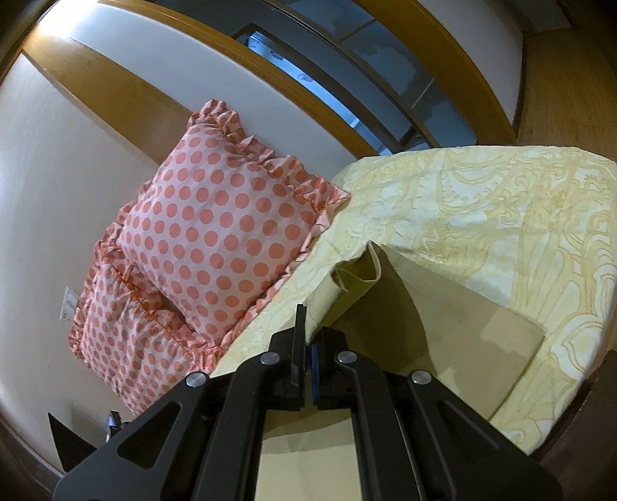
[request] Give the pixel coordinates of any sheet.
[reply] 501,216
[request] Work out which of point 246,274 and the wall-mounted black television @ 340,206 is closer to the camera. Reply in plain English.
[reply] I don't see any wall-mounted black television in this image.
